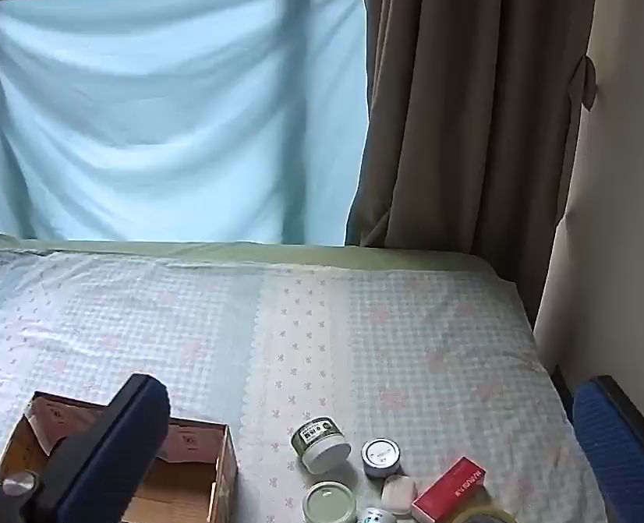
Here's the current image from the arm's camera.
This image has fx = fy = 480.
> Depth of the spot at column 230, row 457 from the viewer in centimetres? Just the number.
58.5
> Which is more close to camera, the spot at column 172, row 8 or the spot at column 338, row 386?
spot at column 338, row 386
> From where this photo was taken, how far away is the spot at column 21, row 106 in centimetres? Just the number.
114.3
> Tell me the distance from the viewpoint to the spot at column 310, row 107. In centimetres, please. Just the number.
114.9
